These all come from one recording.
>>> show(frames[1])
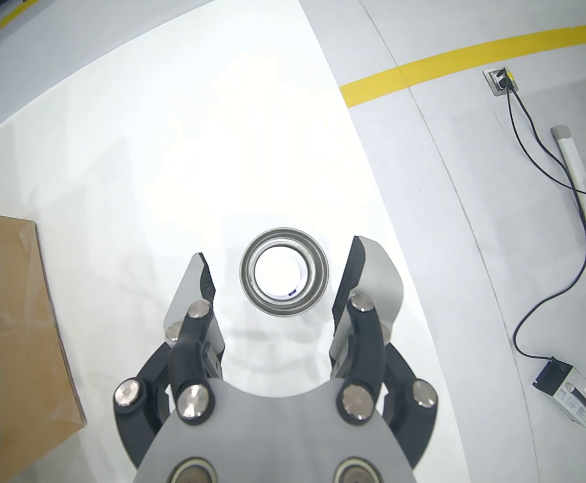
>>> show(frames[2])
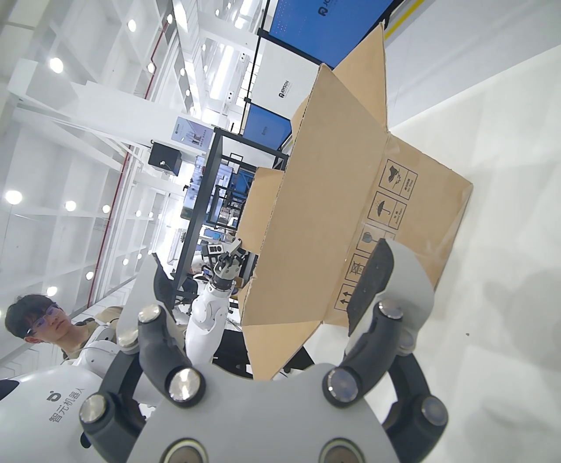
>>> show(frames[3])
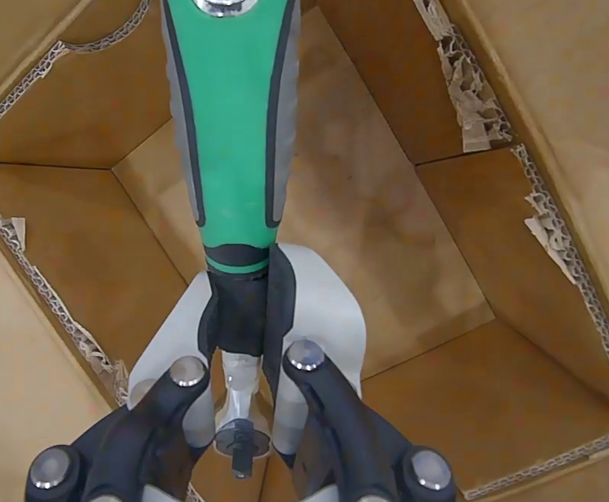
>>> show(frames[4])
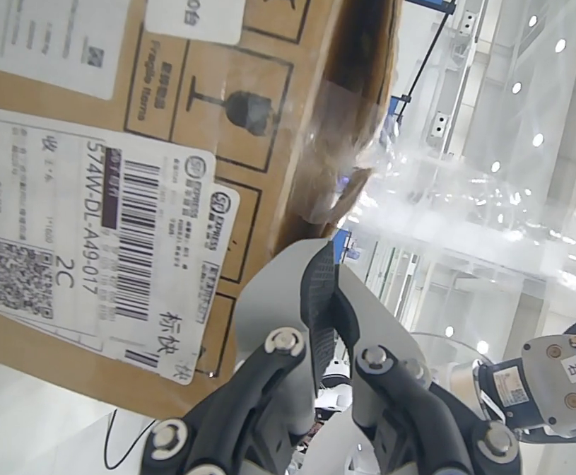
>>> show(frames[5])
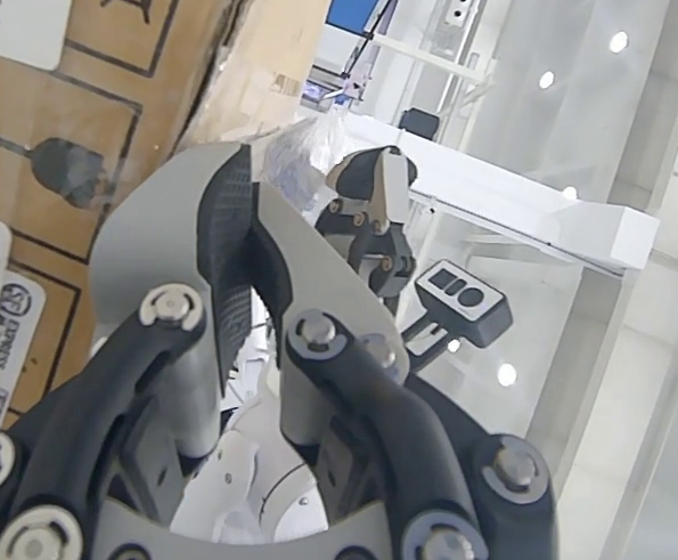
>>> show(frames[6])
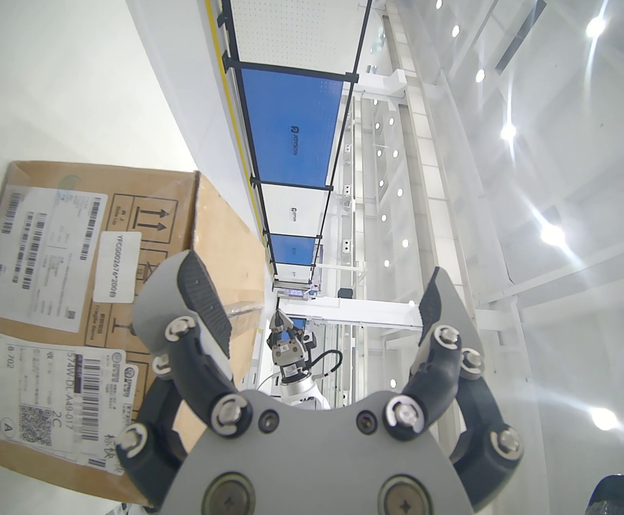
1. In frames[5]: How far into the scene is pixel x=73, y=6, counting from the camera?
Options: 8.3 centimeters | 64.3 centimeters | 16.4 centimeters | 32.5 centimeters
8.3 centimeters
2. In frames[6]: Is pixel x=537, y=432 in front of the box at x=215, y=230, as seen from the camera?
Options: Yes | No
No
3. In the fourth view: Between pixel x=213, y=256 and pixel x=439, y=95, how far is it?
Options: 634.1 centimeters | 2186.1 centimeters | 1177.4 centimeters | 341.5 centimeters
634.1 centimeters
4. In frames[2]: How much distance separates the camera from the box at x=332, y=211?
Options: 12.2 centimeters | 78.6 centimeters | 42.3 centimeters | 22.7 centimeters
22.7 centimeters
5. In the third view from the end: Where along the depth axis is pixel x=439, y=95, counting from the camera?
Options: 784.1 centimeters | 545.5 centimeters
545.5 centimeters
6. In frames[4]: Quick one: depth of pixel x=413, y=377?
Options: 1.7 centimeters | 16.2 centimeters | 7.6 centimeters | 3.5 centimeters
7.6 centimeters
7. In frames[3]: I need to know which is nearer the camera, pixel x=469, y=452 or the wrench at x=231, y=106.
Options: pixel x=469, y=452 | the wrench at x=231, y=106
the wrench at x=231, y=106
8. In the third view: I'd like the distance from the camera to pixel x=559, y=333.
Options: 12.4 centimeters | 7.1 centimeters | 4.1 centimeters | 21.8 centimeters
21.8 centimeters
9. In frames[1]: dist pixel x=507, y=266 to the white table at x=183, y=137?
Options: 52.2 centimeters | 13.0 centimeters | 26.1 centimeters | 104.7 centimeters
104.7 centimeters
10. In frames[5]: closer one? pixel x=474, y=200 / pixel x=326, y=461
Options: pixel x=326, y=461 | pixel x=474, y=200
pixel x=326, y=461
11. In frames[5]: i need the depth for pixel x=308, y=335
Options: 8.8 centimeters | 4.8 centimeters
8.8 centimeters
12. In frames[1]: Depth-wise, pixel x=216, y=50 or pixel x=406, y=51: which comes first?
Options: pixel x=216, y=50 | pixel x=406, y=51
pixel x=216, y=50
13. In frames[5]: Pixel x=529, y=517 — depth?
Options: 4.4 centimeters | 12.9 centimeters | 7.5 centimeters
7.5 centimeters
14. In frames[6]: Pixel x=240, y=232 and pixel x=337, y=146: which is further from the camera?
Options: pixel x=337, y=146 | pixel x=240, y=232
pixel x=337, y=146
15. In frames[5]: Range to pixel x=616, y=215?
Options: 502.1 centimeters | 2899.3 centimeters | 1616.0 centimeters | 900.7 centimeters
502.1 centimeters
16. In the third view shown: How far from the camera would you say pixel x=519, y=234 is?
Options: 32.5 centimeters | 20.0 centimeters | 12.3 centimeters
20.0 centimeters
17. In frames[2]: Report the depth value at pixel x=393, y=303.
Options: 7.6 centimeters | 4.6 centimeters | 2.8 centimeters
7.6 centimeters
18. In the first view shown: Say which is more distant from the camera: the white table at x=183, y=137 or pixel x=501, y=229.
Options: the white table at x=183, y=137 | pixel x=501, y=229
pixel x=501, y=229
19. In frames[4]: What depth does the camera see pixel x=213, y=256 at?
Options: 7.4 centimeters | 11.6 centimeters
11.6 centimeters
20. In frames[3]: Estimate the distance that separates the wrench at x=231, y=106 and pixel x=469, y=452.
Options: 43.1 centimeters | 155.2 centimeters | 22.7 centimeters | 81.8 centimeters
22.7 centimeters
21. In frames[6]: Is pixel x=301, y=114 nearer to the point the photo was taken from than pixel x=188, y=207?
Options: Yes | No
No
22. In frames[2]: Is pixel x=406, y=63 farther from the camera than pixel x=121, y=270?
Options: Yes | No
No
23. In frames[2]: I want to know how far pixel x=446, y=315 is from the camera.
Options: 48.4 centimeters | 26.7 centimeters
26.7 centimeters
